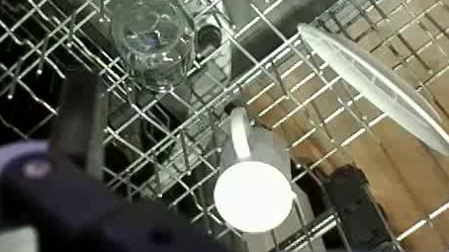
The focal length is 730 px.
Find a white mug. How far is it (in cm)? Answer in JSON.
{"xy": [252, 184], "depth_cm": 77.0}
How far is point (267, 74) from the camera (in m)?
0.808
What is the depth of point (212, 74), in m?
0.842
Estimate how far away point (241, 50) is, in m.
0.767
